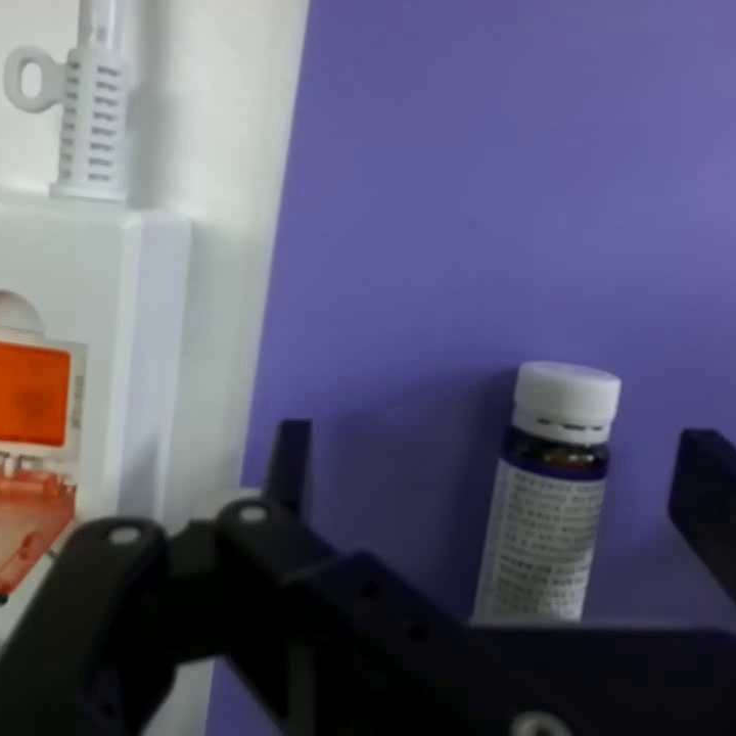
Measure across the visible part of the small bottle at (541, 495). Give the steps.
Actual size ≈ 2.3 cm
Edge pixels: (495, 488), (601, 506)
Size in pixels = √((601 − 495)² + (506 − 488)²) = 108 px
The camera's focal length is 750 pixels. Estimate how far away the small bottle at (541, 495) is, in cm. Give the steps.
Depth = focal length × actual size / size in pixels = 750 × 2.3 / 108 = 16.0 cm
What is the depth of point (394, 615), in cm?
8.9
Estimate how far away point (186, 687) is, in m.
0.20
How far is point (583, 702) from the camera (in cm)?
8.3
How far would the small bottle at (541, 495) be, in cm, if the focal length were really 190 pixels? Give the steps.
Depth = focal length × actual size / size in pixels = 190 × 2.3 / 108 = 4.0 cm
